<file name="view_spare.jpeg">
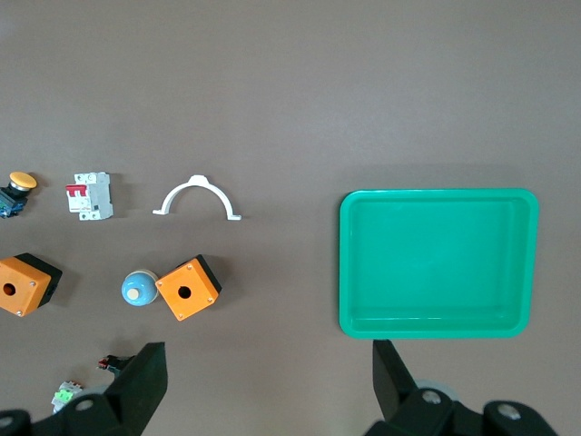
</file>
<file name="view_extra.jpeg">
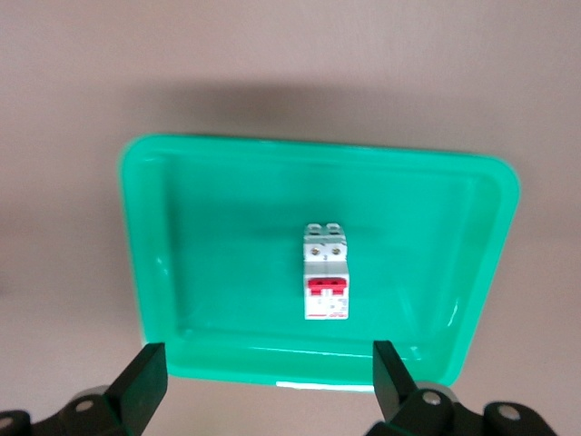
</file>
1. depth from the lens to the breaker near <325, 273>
Roughly 283 millimeters.
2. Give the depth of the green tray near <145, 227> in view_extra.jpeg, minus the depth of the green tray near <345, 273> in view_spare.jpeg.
-289 millimeters.
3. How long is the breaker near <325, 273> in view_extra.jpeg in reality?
Roughly 85 millimeters.
